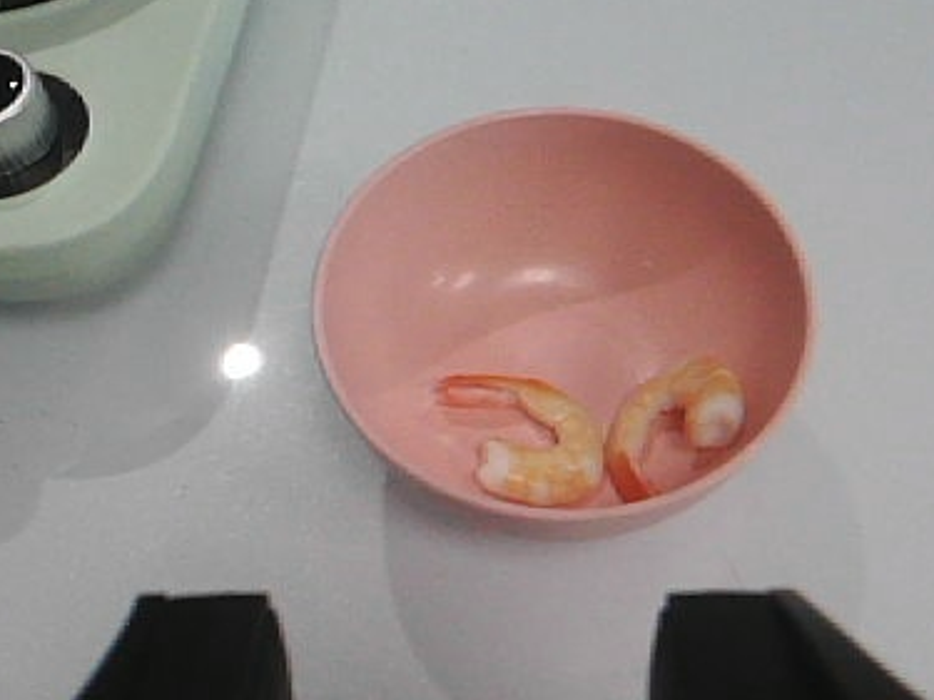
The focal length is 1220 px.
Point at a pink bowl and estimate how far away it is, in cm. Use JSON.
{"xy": [579, 247], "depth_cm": 37.9}
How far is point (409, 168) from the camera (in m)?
0.352
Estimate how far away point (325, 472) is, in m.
0.363
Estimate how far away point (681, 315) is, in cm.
36.6
